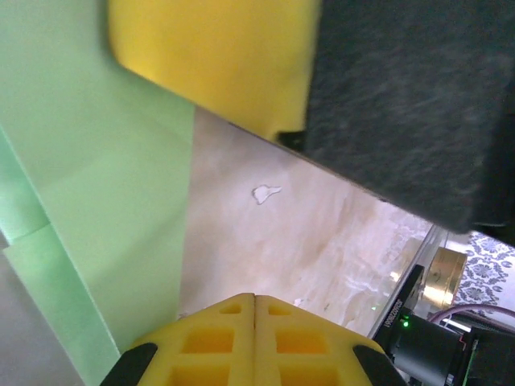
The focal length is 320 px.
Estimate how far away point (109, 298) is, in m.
0.063
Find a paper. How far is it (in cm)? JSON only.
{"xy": [99, 137], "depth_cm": 5.4}
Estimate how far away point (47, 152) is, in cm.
4.9
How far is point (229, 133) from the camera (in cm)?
9.3
